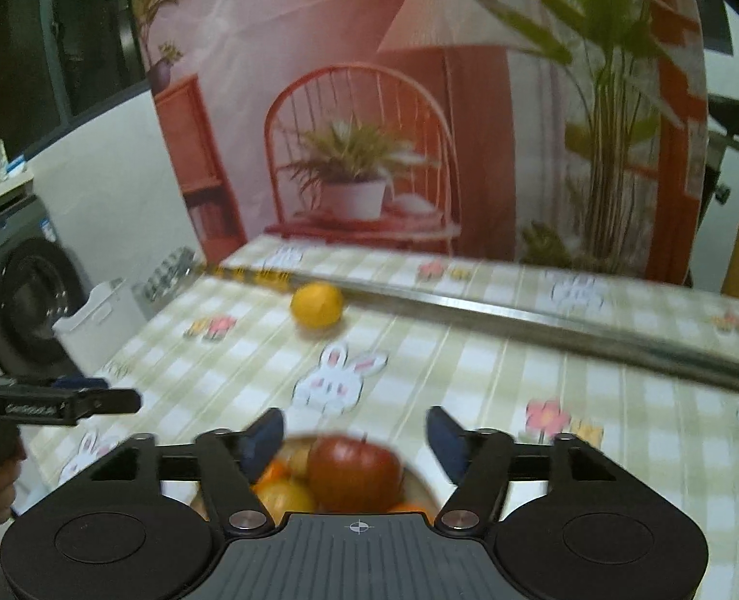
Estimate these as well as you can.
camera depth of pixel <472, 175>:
63.7 centimetres
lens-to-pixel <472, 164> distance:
62.4 centimetres
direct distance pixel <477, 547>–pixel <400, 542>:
1.2 centimetres
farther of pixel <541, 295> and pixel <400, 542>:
Pixel <541, 295>
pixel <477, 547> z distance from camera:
4.4 centimetres
